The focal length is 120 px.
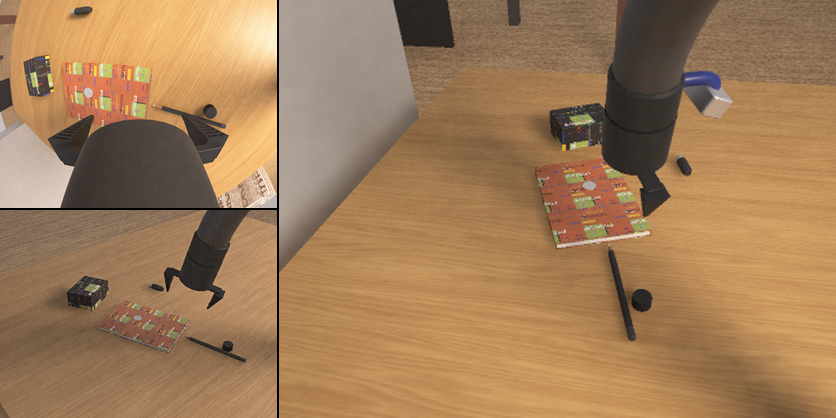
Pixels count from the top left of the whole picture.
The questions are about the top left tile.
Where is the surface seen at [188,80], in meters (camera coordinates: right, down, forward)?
(0.079, -0.037, 0.180)

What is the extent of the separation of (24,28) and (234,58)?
55.1 cm

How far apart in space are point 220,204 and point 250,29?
1655mm

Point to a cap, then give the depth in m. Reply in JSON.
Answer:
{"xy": [210, 111], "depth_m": 0.176}

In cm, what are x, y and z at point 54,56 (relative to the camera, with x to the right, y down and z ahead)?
(-19.6, -11.2, 22.0)

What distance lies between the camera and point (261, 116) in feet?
0.525

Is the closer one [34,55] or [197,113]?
[197,113]

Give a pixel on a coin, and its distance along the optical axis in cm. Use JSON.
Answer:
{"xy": [88, 92], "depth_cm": 22.0}

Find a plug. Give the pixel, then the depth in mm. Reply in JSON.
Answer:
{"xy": [81, 11], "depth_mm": 155}

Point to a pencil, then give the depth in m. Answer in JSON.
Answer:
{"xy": [198, 117], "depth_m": 0.193}

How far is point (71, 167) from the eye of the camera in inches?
19.78

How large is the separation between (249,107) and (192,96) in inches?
5.09

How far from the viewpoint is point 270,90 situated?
137 millimetres

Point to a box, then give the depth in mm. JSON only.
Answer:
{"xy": [38, 75], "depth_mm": 204}

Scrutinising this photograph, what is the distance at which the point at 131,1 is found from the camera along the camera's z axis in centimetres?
14.8

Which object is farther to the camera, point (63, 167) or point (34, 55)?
point (63, 167)

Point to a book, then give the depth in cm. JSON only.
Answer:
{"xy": [108, 90], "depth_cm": 21.0}

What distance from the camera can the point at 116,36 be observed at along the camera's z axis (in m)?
0.178

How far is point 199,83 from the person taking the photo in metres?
0.177

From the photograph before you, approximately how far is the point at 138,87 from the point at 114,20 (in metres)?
0.123

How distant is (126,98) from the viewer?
0.208 meters

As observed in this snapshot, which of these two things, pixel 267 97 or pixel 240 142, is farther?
pixel 240 142

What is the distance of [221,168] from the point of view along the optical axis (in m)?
0.232
